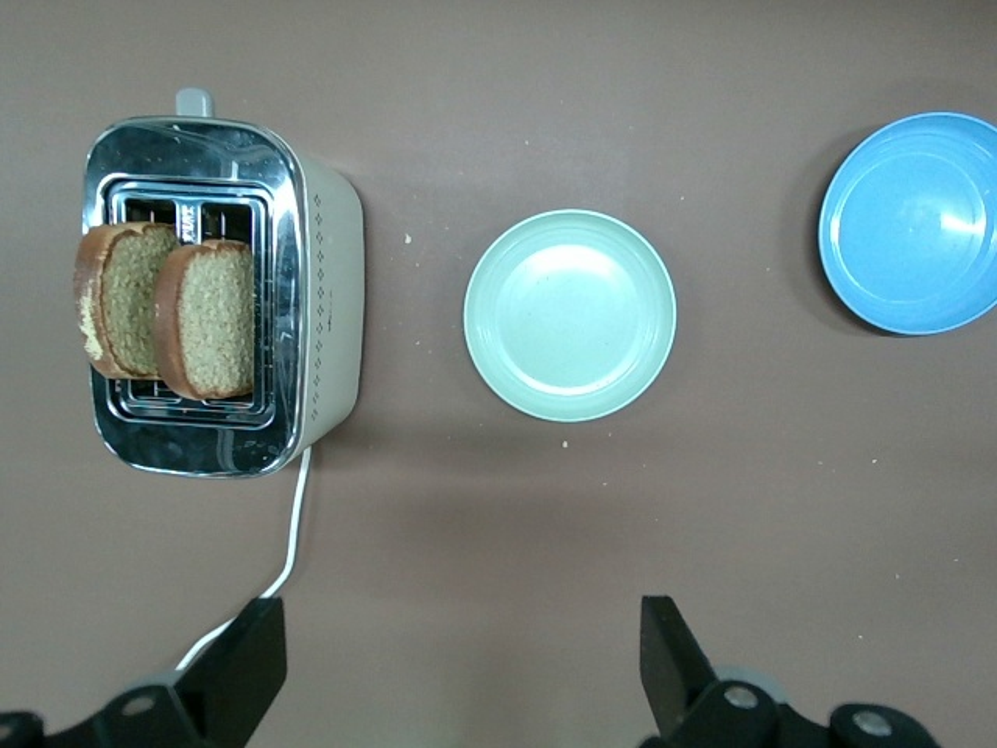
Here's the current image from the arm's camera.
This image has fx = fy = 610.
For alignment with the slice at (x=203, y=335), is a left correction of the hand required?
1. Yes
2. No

1

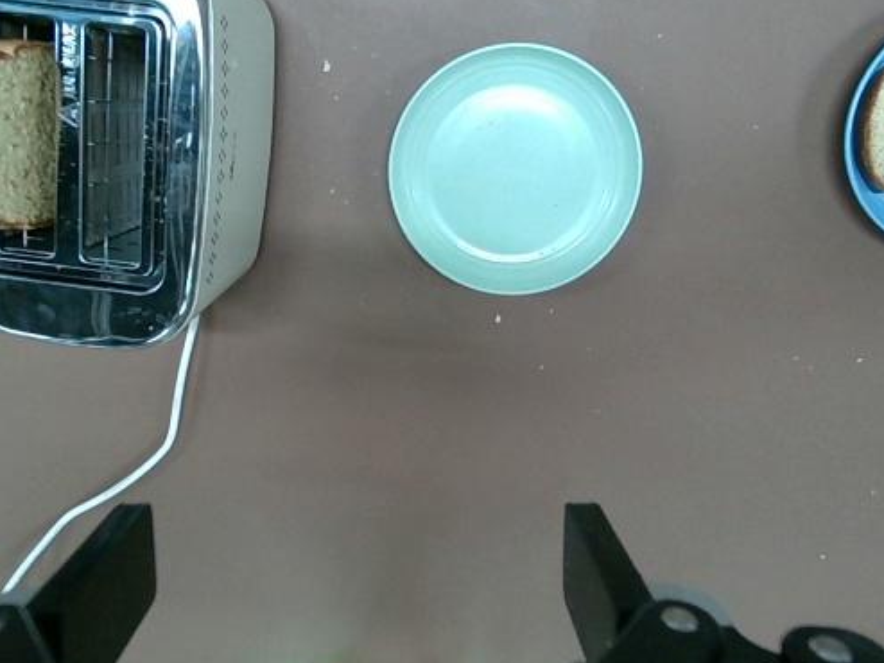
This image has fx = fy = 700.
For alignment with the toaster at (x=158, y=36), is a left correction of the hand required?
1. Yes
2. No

1

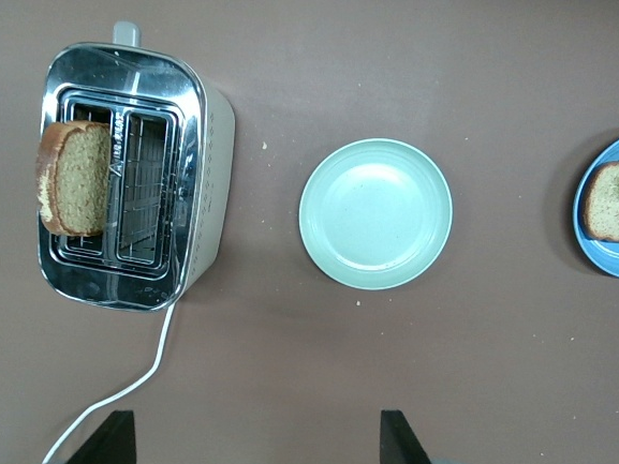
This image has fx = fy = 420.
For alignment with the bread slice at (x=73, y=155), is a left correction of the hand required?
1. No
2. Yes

2

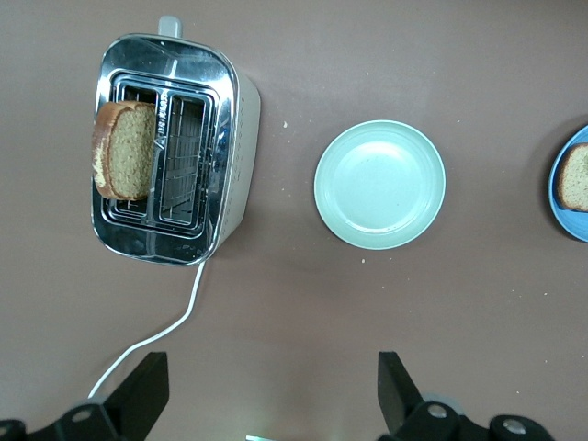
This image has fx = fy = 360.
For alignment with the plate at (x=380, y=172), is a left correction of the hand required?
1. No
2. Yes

1

